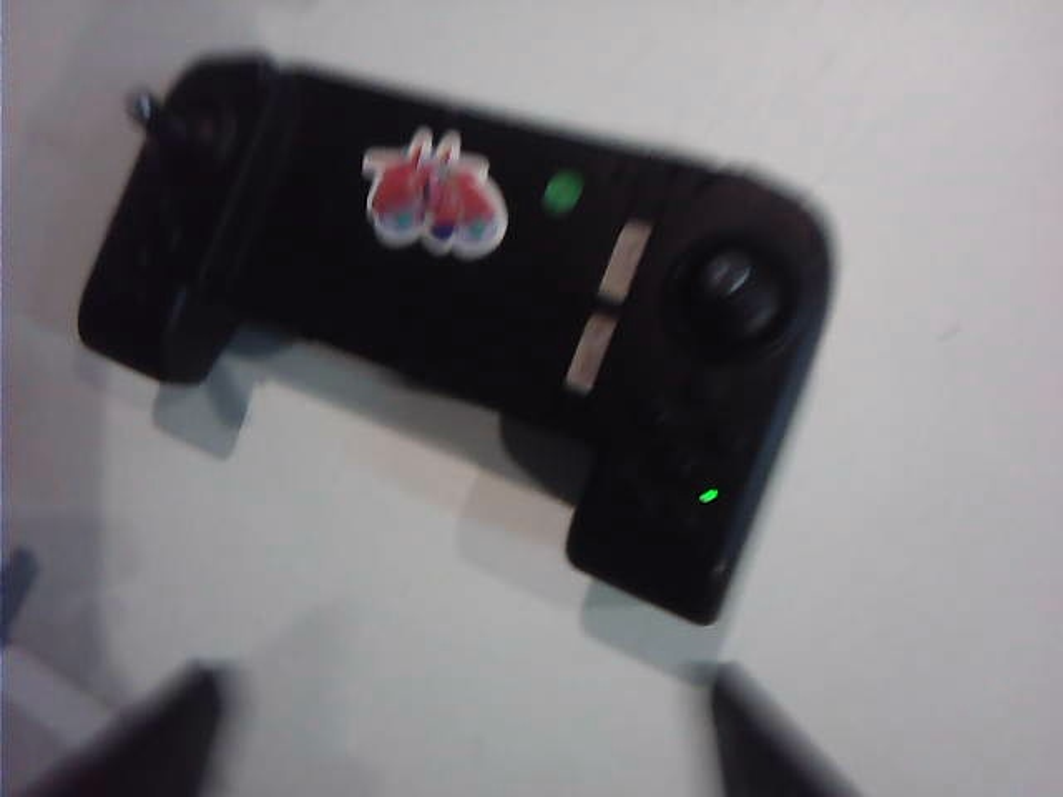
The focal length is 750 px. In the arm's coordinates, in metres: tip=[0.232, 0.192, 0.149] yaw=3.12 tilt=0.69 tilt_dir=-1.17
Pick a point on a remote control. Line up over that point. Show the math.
Remote control: at (622, 298)
Where the gripper would land: (617, 588)
Offset right in the image ≈ 0.001 m
Offset up in the image ≈ 0.067 m
Image right, in the arm's axes = (cos(yaw), sin(yaw)) = (cos(3.12), sin(3.12)) = (-1.000, 0.022)
Image up, in the arm's axes = (-sin(yaw), cos(yaw)) = (-0.022, -1.000)
Move = offset right · image right + offset up · image up = 0.001 · (-1.000, 0.022) + 0.067 · (-0.022, -1.000) = (-0.002, -0.067) m
Goal = tip + move = (0.232, 0.192) + (-0.002, -0.067) = (0.230, 0.125) m
Distance to move = √((-0.002)² + (-0.067)²) = 0.067 m
Lined up already (within 0.02 m)? 0.067 ≥ 0.02, so no
